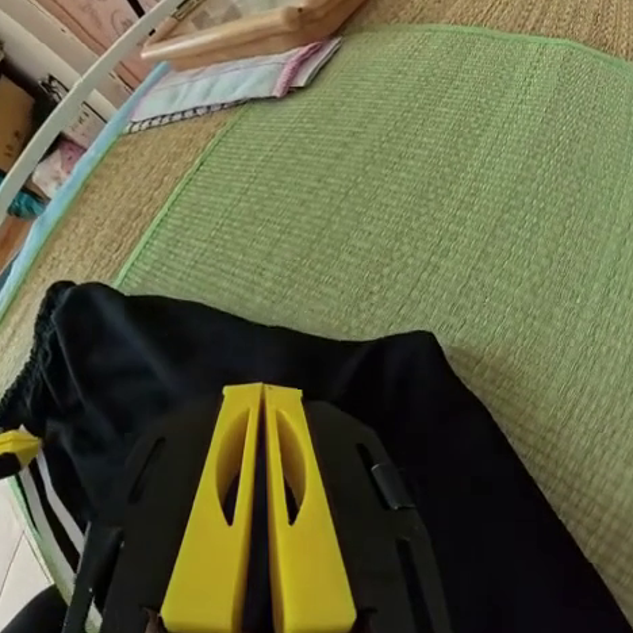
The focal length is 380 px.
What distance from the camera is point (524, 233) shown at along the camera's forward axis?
302mm

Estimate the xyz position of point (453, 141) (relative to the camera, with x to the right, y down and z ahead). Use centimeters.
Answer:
(14.2, -18.2, 36.6)

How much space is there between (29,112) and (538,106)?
2.53 m

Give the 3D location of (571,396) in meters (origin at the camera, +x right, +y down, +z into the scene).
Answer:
(0.185, 0.048, 0.238)

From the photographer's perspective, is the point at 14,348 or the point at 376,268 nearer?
the point at 376,268

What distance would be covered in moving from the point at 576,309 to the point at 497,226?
0.10 m

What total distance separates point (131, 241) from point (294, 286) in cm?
28.9

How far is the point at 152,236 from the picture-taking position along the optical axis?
1.572ft

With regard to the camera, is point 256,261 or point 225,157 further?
point 225,157

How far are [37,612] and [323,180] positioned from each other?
59.4 centimetres

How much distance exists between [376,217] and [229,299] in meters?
0.16

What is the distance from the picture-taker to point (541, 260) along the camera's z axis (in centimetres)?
28.7

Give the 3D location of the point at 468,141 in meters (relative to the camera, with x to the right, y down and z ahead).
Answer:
(0.156, -0.181, 0.360)

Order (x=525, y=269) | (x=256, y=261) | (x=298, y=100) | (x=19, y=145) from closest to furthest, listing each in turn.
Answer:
(x=525, y=269), (x=256, y=261), (x=298, y=100), (x=19, y=145)

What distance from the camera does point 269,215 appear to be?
1.340 feet

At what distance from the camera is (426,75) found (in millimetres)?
422

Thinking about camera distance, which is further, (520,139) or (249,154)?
(249,154)

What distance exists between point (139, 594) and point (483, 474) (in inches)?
8.51

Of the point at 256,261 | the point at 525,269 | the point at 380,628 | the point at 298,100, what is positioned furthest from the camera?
the point at 298,100

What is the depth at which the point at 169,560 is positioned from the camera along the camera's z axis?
5.6 centimetres

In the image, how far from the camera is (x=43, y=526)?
0.874ft

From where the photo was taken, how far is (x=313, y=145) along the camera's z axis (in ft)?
1.42

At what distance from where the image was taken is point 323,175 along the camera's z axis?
405 millimetres
